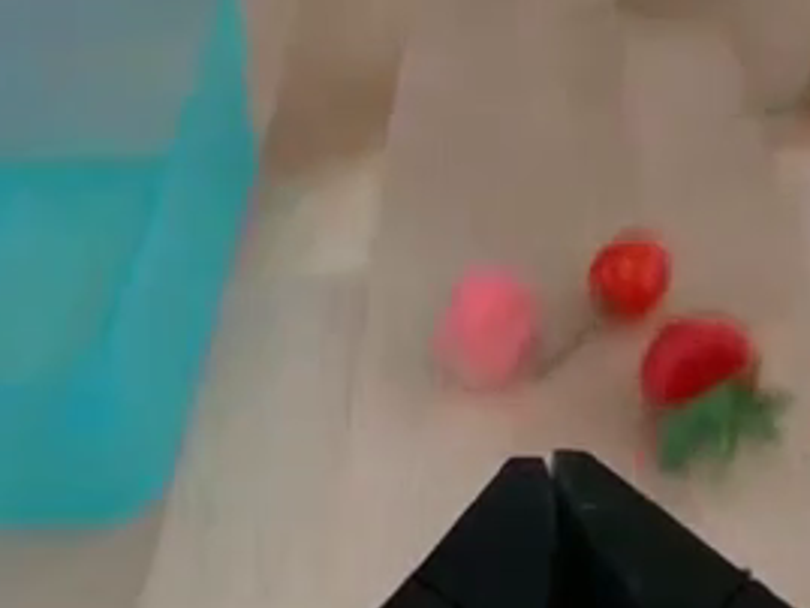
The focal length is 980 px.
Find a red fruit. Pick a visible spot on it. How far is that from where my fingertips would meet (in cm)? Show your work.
Where the fingertips would meet: at (550, 499), depth: about 11.0 cm
Red fruit: at (627, 278), depth: about 28.6 cm
Ahead = object depth - fingertip depth = 28.6 - 11.0 = 17.6 cm
Right of the fingertips: about 3.9 cm
Down from the fingertips: about -3.4 cm
Total distance = sqrt(ahead^2 + right^2 + down^2) = sqrt(17.6^2 + 3.9^2 + (-3.4)^2) = 18.3 cm
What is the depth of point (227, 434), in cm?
27.5
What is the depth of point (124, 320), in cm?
22.7
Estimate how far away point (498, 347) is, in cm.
27.3
